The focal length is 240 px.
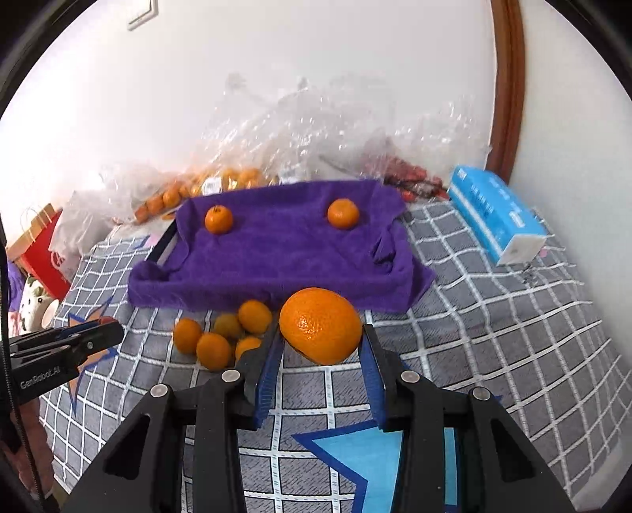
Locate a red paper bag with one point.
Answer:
[44,252]

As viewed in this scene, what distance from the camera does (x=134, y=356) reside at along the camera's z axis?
0.205 meters

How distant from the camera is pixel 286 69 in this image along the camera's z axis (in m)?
0.353

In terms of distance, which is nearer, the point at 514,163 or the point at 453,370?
the point at 453,370

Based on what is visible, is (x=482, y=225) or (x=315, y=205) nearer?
(x=482, y=225)

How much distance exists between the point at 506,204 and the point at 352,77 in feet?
1.203

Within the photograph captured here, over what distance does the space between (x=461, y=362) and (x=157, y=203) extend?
1.910 feet

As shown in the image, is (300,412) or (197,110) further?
(197,110)

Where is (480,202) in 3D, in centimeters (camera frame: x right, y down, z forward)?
(21.3, -8.9, 26.6)

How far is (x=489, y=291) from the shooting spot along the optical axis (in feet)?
0.721

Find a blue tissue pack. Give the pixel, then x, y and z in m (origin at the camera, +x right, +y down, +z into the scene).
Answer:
(500, 220), at (0.217, -0.058, 0.232)

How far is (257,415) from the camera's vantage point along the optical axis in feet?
0.209

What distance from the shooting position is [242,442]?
147mm

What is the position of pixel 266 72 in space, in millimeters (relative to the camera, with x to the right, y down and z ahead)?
(-106, -387, 353)

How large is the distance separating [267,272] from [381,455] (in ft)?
0.733

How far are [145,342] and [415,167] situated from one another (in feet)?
1.624

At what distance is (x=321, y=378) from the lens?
19.1 centimetres

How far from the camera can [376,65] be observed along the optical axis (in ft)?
1.136

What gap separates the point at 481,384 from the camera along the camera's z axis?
157 mm
